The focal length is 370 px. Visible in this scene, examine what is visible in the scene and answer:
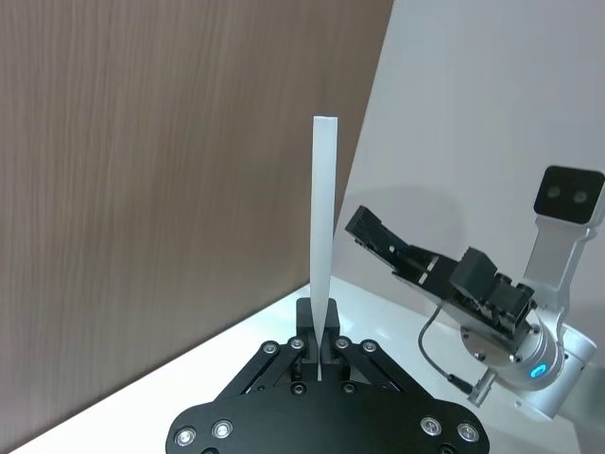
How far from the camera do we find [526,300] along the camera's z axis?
176 millimetres

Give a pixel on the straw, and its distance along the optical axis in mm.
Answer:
(323, 237), 146 mm

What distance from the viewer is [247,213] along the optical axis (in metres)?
0.523

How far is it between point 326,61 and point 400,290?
1.652 ft

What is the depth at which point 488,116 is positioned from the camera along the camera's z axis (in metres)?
0.661

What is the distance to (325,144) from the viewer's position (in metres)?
0.137

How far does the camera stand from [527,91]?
0.623 metres

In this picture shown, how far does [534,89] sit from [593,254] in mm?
294

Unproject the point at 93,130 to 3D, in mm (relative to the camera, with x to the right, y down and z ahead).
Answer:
(-168, -80, 298)

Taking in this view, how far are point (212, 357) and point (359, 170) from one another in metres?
0.480

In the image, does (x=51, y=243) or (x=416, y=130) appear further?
(x=416, y=130)

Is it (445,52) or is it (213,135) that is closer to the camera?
(213,135)

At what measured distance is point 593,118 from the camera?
58.6cm

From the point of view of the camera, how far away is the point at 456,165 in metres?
0.703

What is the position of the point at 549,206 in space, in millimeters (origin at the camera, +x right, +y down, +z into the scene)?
(197, -18, 293)

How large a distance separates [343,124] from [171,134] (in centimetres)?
40.0

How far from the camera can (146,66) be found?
31.9 centimetres

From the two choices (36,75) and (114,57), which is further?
(114,57)
